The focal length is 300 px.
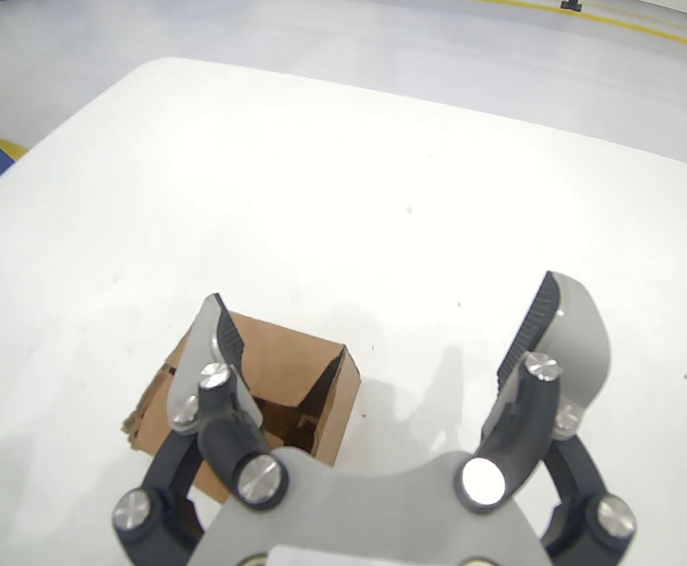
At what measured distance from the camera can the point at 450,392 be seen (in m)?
0.209

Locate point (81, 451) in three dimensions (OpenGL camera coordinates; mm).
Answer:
(-188, -122, -217)

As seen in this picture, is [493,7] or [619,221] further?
[493,7]

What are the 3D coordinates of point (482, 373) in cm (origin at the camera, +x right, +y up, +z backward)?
(10.3, -6.6, -21.2)

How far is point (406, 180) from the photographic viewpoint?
0.311 metres

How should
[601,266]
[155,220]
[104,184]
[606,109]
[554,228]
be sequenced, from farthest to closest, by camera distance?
[606,109] > [104,184] > [155,220] > [554,228] > [601,266]

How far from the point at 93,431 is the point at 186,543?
22.4cm

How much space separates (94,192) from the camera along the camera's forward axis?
353mm

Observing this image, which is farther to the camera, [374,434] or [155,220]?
[155,220]

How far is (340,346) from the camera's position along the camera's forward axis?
149 mm

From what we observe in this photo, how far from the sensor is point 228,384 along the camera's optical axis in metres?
0.082

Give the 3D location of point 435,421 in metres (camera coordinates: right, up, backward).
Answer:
(0.065, -0.095, -0.201)

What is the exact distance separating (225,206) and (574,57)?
236.4cm

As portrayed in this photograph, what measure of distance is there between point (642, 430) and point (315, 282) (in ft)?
0.849

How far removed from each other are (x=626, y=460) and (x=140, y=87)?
2.346ft

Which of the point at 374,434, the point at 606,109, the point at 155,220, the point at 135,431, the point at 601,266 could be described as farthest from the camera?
the point at 606,109

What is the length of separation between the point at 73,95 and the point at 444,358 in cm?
280.8

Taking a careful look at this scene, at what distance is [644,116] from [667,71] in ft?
2.011

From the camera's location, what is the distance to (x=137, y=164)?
0.370 meters

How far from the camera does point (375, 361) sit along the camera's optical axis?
226mm

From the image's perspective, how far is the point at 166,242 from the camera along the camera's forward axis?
0.304 metres

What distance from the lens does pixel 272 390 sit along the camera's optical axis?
14.2 centimetres
